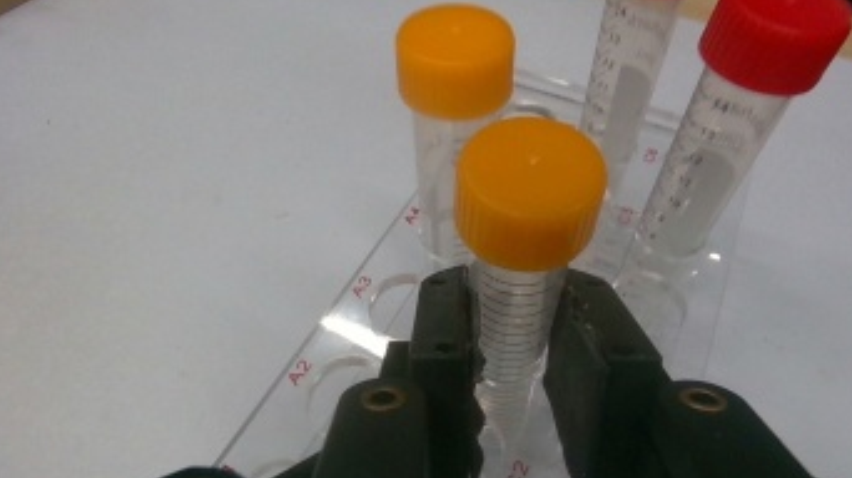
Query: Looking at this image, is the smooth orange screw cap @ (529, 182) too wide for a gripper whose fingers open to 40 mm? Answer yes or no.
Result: No
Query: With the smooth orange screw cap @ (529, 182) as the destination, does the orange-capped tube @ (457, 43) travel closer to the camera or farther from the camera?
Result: Closer
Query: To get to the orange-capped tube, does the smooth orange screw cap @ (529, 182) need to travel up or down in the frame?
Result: Up
